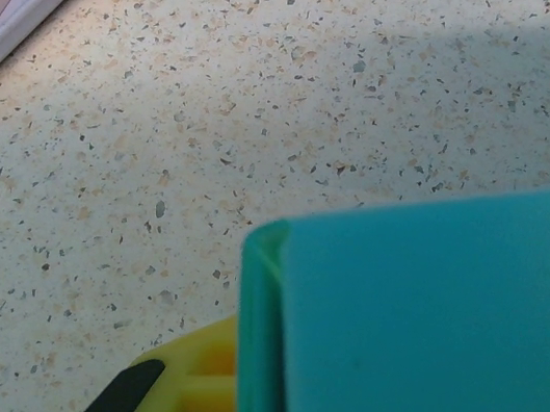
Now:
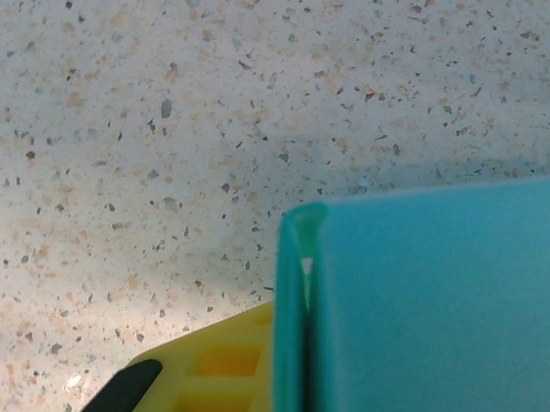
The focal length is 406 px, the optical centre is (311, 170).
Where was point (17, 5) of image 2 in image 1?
[43, 145]
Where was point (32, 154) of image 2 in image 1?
[47, 266]
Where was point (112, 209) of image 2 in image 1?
[114, 309]
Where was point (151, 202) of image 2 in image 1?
[149, 297]
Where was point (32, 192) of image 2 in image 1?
[45, 302]
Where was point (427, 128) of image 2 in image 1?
[402, 189]
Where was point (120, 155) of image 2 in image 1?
[121, 256]
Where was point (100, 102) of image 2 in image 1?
[104, 212]
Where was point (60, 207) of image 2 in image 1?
[68, 313]
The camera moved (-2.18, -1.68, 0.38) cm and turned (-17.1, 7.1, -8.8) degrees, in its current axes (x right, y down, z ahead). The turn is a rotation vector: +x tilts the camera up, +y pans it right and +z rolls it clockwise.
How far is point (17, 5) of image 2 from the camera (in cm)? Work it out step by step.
In image 1: (43, 145)
Lens distortion: small
With the camera's turn undone = (43, 145) rotated by (17.1, -7.1, 8.8) degrees = (-46, -47)
Shift in x = -46 - 17 = -63 px
Pixels from centre = -46 - 311 = -357 px
Depth = (focal length · move right - pixels from centre · move ahead) / shift = (406 · (-2.18) - (-357) · 0.38) / (-63) = (-885.08 - (-135.66)) / (-63) = -749.42 / (-63) = 11.9 cm
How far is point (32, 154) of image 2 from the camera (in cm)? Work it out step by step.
In image 1: (47, 266)
Lens distortion: small
With the camera's turn undone = (47, 266) rotated by (17.1, -7.1, 8.8) degrees = (-31, 98)
Shift in x = -31 - 32 = -63 px
Pixels from centre = -31 - 311 = -342 px
Depth = (focal length · move right - pixels from centre · move ahead) / shift = (406 · (-2.18) - (-342) · 0.38) / (-63) = (-885.08 - (-129.96)) / (-63) = -755.12 / (-63) = 12.0 cm
